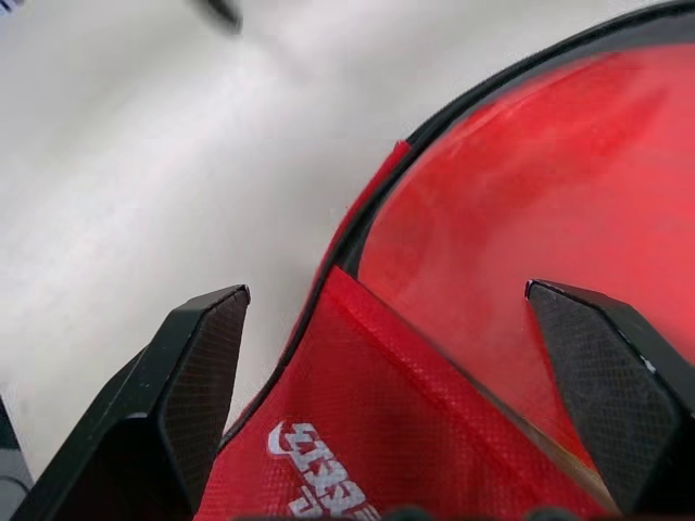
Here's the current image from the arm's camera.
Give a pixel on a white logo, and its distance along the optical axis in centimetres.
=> (321, 488), 10 cm
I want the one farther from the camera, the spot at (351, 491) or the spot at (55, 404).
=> It's the spot at (55, 404).
